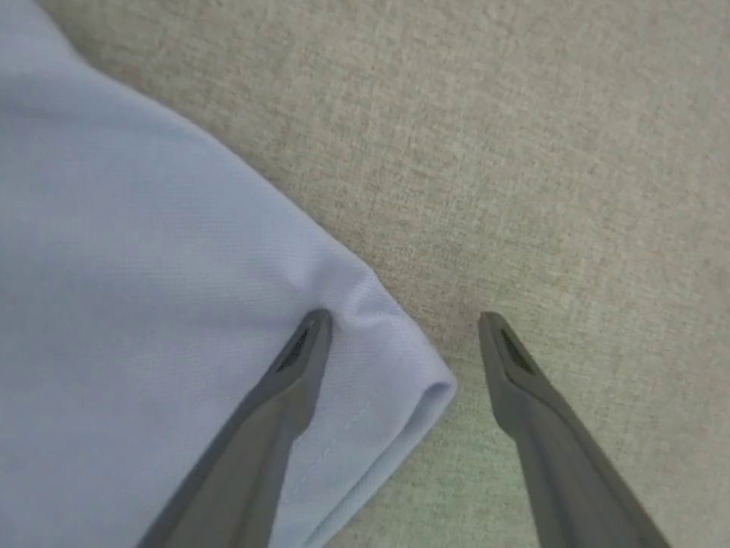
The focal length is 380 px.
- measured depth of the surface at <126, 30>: 9 cm.
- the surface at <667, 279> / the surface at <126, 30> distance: 17 cm.
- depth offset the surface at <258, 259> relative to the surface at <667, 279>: -3 cm.
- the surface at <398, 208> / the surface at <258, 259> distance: 4 cm.
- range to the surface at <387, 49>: 10 cm.
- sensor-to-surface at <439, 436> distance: 10 cm.
